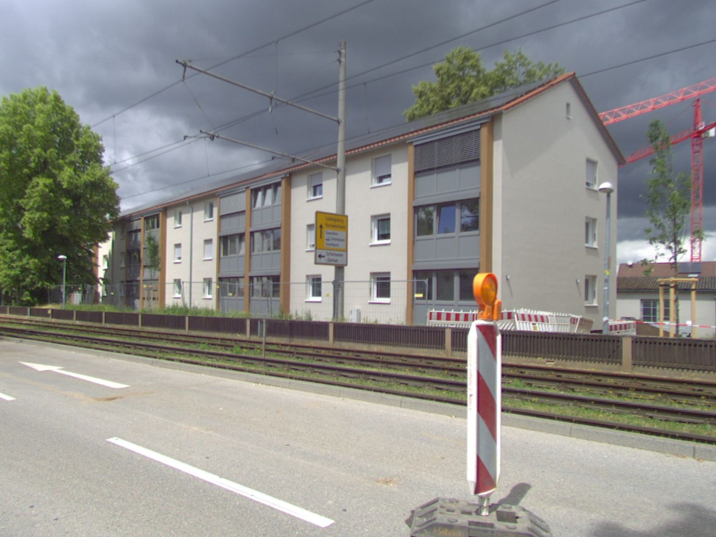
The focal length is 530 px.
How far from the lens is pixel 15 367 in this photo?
10679 mm

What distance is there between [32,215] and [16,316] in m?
7.35

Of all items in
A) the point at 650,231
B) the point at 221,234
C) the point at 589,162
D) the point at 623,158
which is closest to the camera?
the point at 650,231

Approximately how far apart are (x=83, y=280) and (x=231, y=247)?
55.9 feet

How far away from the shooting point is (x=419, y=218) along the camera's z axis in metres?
22.8

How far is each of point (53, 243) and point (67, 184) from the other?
543 centimetres

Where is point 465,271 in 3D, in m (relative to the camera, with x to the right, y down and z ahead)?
(4.04, 0.12, 20.87)

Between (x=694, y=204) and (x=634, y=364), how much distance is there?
4.67 metres

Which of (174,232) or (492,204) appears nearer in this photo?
(492,204)

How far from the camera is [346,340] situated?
52.0 feet

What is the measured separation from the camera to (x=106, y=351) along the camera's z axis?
46.1ft

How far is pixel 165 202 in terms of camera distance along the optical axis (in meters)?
44.1

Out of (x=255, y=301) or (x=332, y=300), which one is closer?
(x=332, y=300)

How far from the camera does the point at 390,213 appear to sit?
24107 mm

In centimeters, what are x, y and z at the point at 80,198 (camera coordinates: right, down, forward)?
(-2243, -552, 4140)

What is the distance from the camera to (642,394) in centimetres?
891

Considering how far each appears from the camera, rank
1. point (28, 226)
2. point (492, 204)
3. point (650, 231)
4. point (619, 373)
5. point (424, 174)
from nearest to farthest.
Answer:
point (619, 373) → point (650, 231) → point (492, 204) → point (424, 174) → point (28, 226)

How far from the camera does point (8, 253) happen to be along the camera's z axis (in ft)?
146

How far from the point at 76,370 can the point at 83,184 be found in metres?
35.3

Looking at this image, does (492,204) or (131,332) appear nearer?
(492,204)

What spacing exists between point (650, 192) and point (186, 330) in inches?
649

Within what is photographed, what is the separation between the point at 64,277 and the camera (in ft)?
135

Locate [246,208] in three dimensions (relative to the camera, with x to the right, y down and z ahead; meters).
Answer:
(-6.74, -3.53, 31.70)
